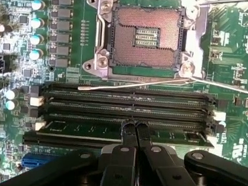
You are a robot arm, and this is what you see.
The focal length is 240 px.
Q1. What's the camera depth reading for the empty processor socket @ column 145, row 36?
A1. 20.2 cm

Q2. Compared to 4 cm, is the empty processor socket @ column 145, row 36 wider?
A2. yes

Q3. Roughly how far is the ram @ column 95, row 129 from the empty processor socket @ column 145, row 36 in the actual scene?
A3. 8.7 cm

